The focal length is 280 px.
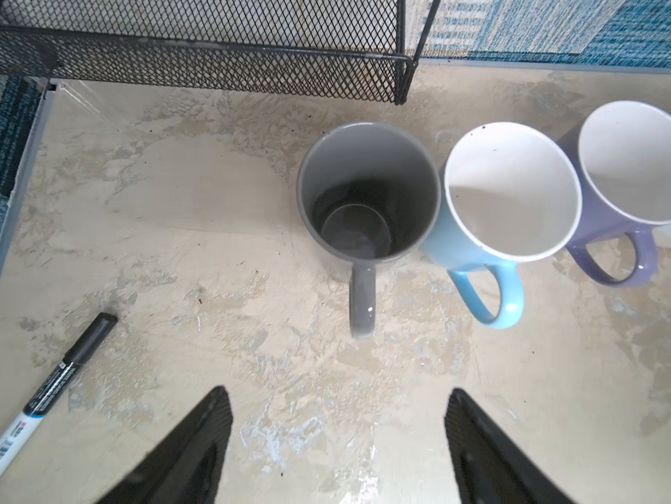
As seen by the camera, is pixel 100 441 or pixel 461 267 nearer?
pixel 461 267

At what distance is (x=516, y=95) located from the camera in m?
0.30

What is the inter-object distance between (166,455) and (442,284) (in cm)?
23.2

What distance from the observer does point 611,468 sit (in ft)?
0.75

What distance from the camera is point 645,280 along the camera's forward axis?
195 millimetres

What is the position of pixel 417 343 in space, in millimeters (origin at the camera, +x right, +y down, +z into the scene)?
(72, 74, 248)

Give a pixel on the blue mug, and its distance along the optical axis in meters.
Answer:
(513, 192), 0.207 meters

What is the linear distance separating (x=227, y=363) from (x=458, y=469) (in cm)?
21.0

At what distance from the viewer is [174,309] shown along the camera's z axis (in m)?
0.26

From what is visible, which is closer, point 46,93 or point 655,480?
point 655,480

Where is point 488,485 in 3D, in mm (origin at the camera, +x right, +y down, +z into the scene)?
(35, 49, 65)

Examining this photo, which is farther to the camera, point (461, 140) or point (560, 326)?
point (560, 326)

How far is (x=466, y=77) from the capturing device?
0.990 ft

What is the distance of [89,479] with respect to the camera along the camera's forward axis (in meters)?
0.23

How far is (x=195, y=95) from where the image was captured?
0.30m

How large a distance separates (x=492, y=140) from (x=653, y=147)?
0.14 metres

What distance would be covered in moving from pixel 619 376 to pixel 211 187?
401 millimetres

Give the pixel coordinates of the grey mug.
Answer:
(369, 192)

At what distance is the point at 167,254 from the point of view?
0.27m
